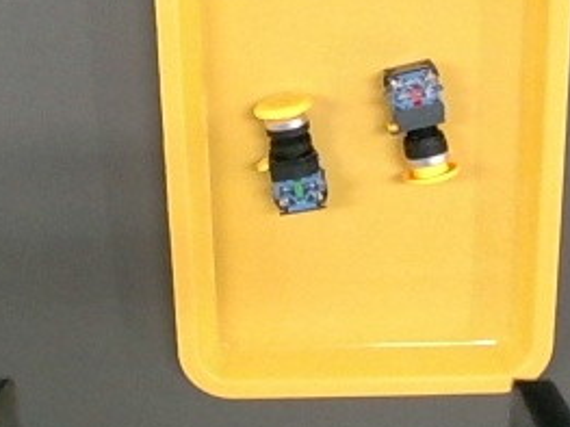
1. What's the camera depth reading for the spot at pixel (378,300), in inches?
Approx. 24.6 in.
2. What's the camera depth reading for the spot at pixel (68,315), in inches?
Approx. 25.1 in.
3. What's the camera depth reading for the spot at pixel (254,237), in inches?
Approx. 24.0 in.
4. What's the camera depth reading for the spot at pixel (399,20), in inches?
Approx. 21.7 in.
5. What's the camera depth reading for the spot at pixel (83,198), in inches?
Approx. 23.8 in.
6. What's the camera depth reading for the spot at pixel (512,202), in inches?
Approx. 23.5 in.
